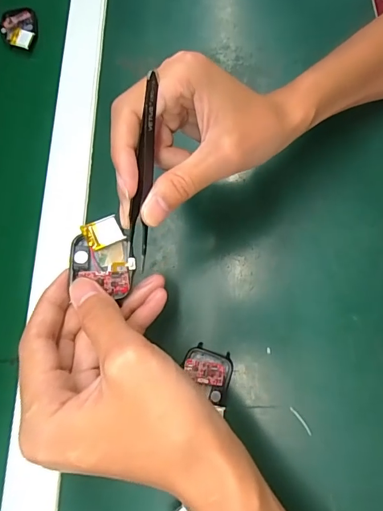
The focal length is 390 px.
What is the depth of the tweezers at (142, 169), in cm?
22.7
